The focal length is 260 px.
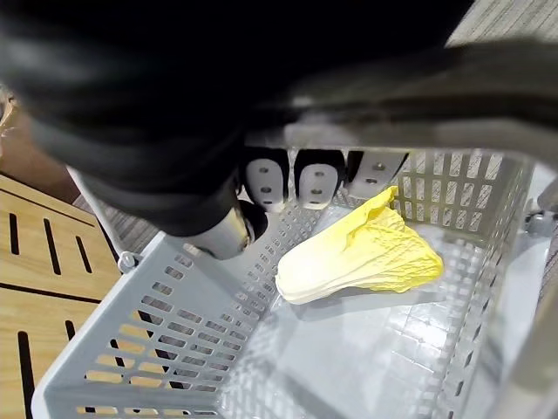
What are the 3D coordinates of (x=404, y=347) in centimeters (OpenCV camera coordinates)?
(13.4, 13.0, 26.7)

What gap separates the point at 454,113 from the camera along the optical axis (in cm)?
4.7

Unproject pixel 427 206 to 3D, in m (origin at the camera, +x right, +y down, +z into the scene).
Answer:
(0.166, -0.014, 0.281)

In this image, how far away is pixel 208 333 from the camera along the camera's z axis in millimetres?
290

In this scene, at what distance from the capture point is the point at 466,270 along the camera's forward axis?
0.269 m

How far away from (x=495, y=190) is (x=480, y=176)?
1.7 centimetres

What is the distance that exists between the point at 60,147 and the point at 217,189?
3.4 centimetres

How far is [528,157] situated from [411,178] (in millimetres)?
230

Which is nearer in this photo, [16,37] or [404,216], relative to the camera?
[16,37]

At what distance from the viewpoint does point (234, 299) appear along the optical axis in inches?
12.03

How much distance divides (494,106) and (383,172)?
5.1 centimetres

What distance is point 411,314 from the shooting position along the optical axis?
0.274 m

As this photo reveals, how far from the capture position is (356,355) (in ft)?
0.929

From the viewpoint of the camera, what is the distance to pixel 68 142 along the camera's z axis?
0.169 feet

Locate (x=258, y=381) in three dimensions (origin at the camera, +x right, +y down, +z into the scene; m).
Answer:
(-0.016, 0.193, 0.316)

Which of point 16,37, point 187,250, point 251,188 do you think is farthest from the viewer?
point 187,250

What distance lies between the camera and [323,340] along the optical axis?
30.5 cm

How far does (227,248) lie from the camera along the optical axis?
3.98 inches

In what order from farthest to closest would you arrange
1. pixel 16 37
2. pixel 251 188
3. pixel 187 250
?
pixel 187 250 > pixel 251 188 > pixel 16 37

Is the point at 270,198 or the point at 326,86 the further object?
the point at 270,198

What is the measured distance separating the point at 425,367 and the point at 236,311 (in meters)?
0.202

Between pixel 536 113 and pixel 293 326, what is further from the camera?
pixel 293 326

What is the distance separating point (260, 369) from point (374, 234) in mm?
212
